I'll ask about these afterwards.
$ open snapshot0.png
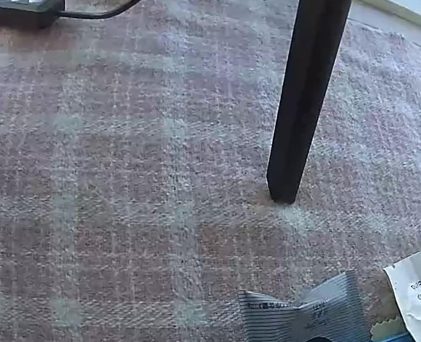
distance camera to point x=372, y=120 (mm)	196
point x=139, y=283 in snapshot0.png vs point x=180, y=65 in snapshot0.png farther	point x=180, y=65 in snapshot0.png
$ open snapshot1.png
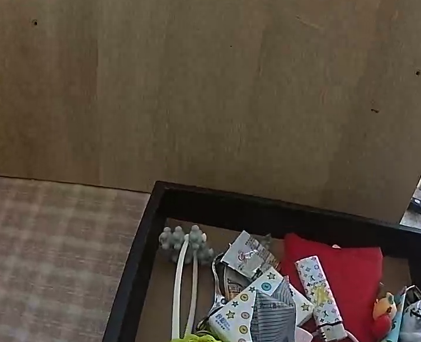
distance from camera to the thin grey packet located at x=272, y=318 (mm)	120
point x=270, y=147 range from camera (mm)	387
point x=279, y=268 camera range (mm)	334
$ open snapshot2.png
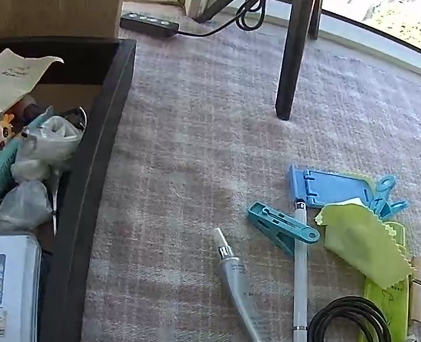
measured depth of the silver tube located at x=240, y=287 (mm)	227
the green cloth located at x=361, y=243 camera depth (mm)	235
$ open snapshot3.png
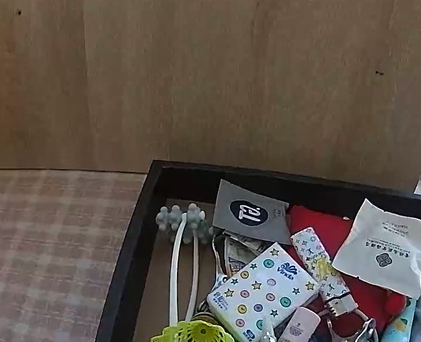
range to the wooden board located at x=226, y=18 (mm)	321
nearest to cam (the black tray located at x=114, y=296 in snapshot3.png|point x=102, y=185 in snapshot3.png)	black tray located at x=114, y=296 in snapshot3.png
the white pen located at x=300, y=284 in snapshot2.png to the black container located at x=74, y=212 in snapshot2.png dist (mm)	154
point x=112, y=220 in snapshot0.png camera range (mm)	138
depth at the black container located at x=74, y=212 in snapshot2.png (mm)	191
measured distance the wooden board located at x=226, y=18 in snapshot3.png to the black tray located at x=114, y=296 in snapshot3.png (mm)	260
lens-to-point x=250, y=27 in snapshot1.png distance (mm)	333
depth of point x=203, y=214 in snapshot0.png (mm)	147
